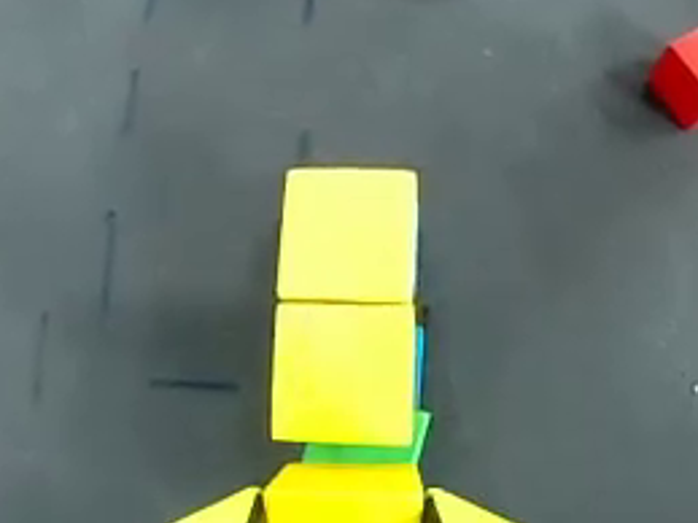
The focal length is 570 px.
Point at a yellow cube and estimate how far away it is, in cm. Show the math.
Pixel: (349, 230)
Endpoints: (282, 233), (417, 238)
Size in pixels = sqrt((417 - 282)^2 + (238 - 233)^2) = 135 px
Real size ≈ 3.0 cm
Distance = focal length * real size / size in pixels = 570 * 3.0 / 135 = 12.7 cm
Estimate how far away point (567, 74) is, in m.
0.22
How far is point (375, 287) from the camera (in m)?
0.12
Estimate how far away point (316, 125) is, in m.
0.23
